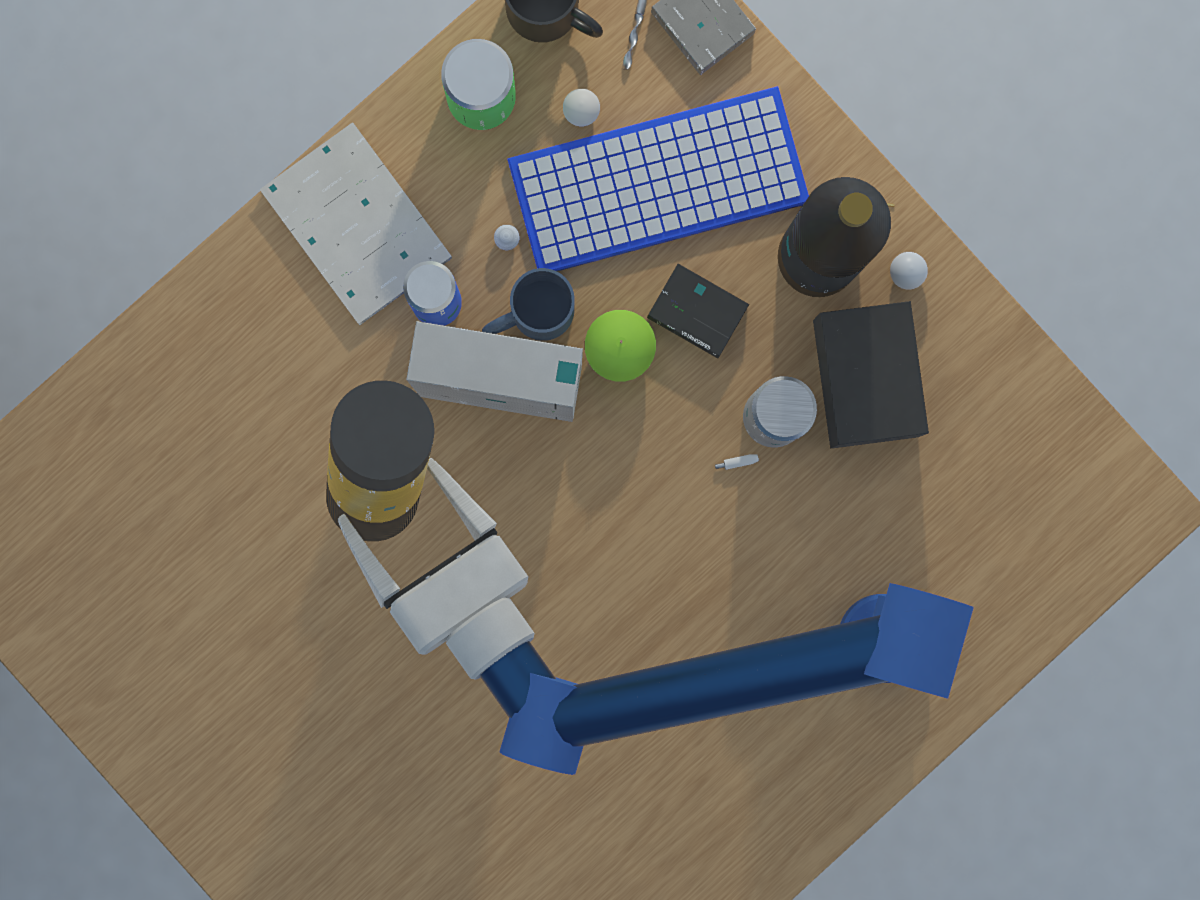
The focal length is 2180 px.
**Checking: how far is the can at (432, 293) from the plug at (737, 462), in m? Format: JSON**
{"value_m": 0.38}

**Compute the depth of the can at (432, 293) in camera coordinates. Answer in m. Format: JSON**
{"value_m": 2.20}

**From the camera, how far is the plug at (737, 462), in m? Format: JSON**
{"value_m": 2.32}

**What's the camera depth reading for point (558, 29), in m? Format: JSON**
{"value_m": 2.31}

